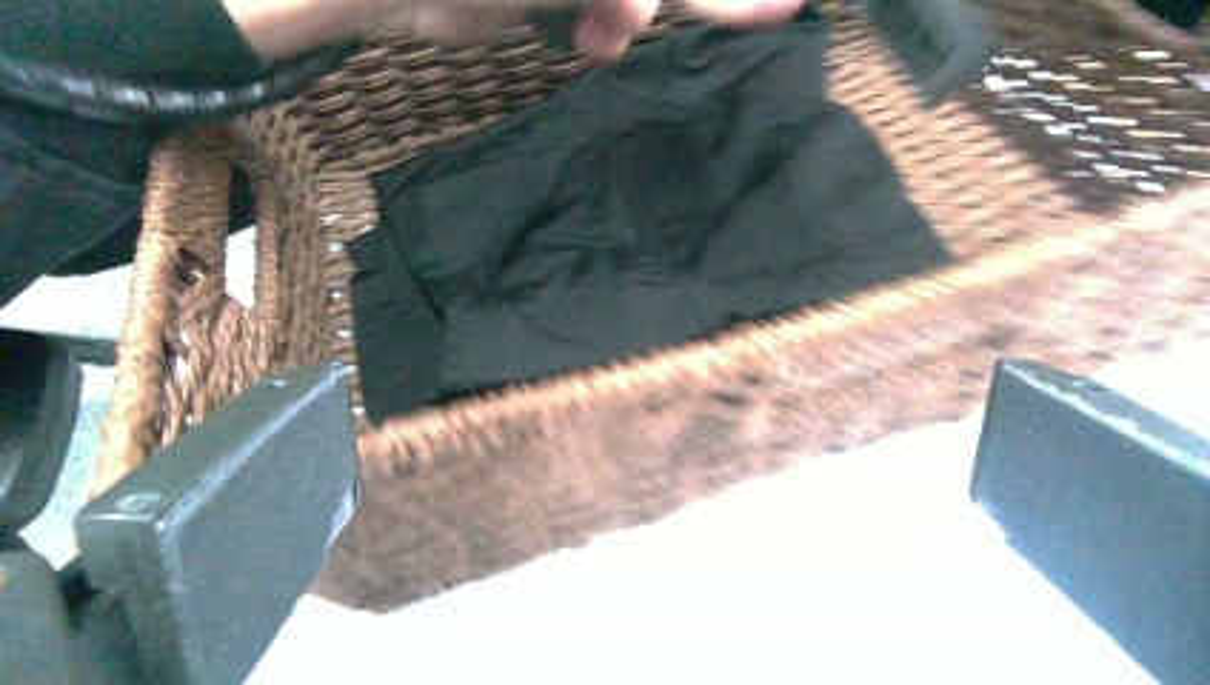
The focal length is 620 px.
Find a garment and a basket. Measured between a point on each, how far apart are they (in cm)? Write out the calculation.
Garment: at (677, 206), depth ≈ 29.4 cm
Basket: at (1051, 166), depth ≈ 30.5 cm
Difference across the image ≈ 18.8 cm
Depth difference = 30.5 - 29.4 = 1.1 cm
Distance = √(difference across the image² + depth difference²) = √(18.8² + 1.1²) = 18.8 cm
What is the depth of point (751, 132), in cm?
31.0
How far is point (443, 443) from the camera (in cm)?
13.2
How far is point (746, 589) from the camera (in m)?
0.216
